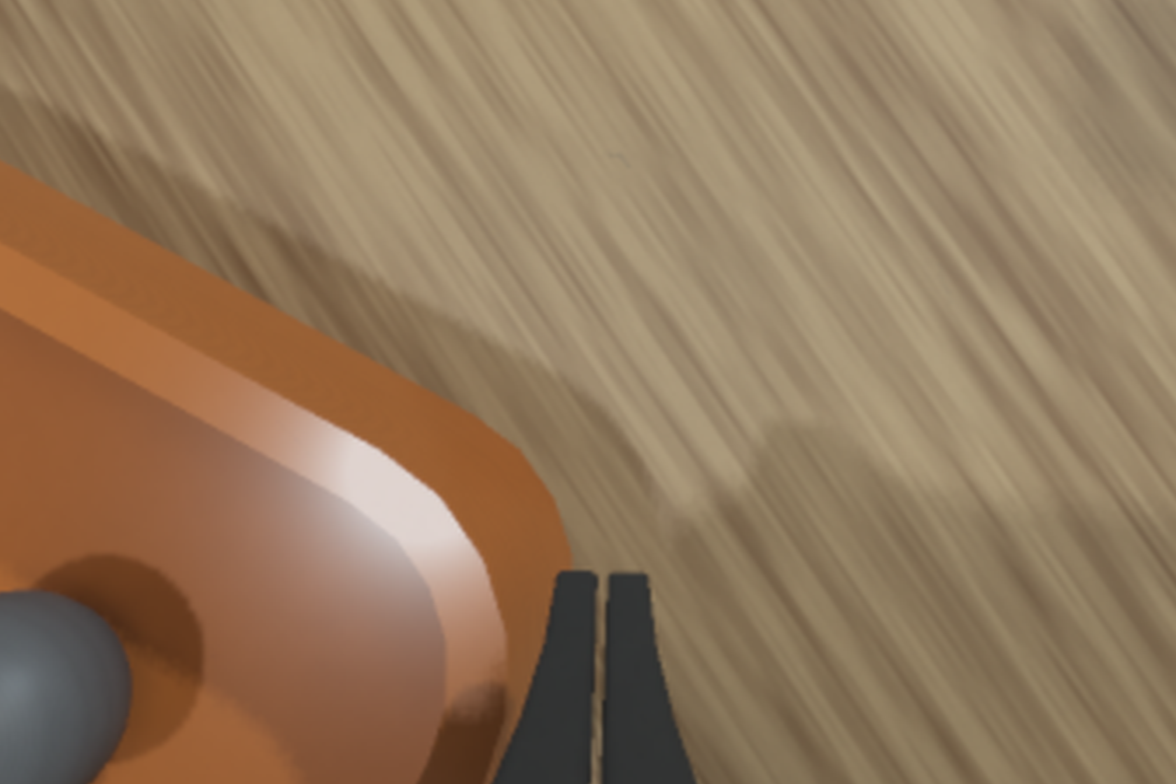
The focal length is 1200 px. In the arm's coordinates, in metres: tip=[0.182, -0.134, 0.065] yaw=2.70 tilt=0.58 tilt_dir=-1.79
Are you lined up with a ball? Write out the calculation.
Ball: at (5, 708)
Where the gripper would land: (659, 516)
Gap right in the picture ≈ -0.092 m
Gap up in the picture ≈ -0.027 m
Picture right, in the arm's axes = (cos(yaw), sin(yaw)) = (cos(2.70), sin(2.70)) = (-0.904, 0.427)
Picture up, in the arm's axes = (-sin(yaw), cos(yaw)) = (-0.427, -0.904)
Move = gap right * picture right + gap up * picture up = -0.092 * (-0.904, 0.427) + (-0.027) * (-0.427, -0.904) = (0.095, -0.015) m
Target = tip + move = (0.182, -0.134) + (0.095, -0.015) = (0.277, -0.149) m
Distance to move = sqrt(0.095^2 + (-0.015)^2) = 0.096 m
Lined up (within 0.02 m)? 0.096 >= 0.02, so no
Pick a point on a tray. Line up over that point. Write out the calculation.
Tray: at (131, 519)
Where the gripper would land: (659, 516)
Gap right in the picture ≈ -0.091 m
Gap up in the picture ≈ -0.006 m
Picture right, in the arm's axes = (cos(yaw), sin(yaw)) = (cos(2.70), sin(2.70)) = (-0.904, 0.427)
Picture up, in the arm's axes = (-sin(yaw), cos(yaw)) = (-0.427, -0.904)
Move = gap right * picture right + gap up * picture up = -0.091 * (-0.904, 0.427) + (-0.006) * (-0.427, -0.904) = (0.085, -0.033) m
Target = tip + move = (0.182, -0.134) + (0.085, -0.033) = (0.267, -0.167) m
Distance to move = sqrt(0.085^2 + (-0.033)^2) = 0.091 m
Lined up to begin with (within 0.02 m)? 0.091 >= 0.02, so no
